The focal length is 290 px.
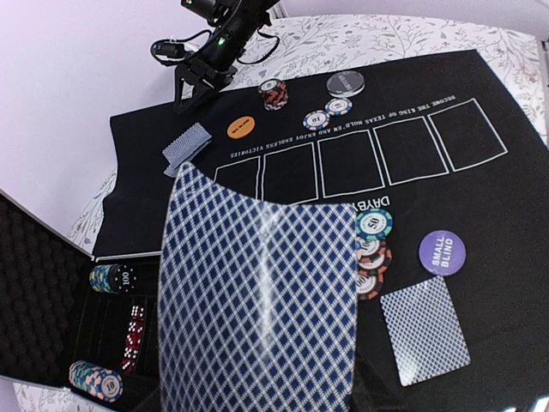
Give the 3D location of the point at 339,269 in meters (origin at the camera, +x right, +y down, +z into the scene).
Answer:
(0.019, 0.019, 0.079)

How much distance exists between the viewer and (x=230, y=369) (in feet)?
0.21

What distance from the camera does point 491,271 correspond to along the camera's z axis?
8.25 inches

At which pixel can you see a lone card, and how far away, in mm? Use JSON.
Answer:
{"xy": [425, 330], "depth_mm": 211}

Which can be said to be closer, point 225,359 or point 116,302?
point 225,359

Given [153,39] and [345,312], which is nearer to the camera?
[345,312]

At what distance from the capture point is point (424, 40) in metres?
0.44

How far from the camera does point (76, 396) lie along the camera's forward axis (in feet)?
0.85

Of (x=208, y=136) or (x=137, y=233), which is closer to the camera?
(x=137, y=233)

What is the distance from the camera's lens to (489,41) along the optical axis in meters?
0.38

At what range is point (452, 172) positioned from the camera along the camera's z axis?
27.8cm

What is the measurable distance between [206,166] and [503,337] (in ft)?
1.42

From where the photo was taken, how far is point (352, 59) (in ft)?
1.54

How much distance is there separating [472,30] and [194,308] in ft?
2.11

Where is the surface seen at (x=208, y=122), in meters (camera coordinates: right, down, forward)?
(-0.114, -0.144, 0.505)

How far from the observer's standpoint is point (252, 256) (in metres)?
0.08

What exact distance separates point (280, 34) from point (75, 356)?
0.76 metres

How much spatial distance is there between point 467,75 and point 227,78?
373 millimetres
